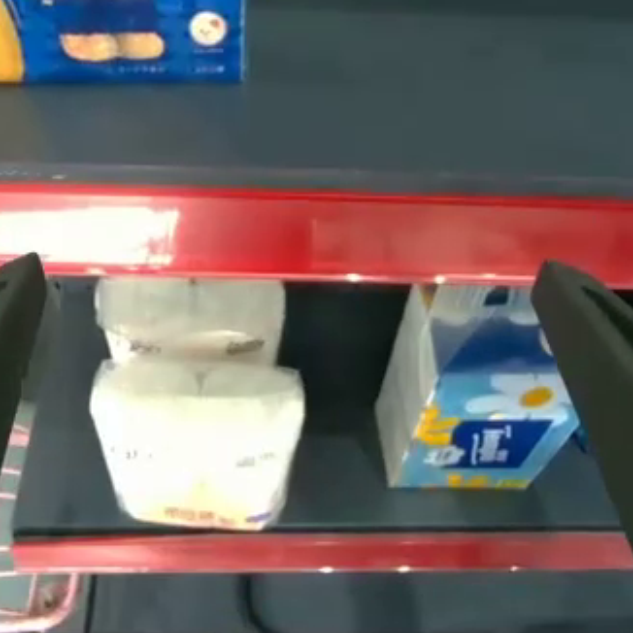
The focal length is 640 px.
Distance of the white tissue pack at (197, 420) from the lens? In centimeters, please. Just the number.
51.8
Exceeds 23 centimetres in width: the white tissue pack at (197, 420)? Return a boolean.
false
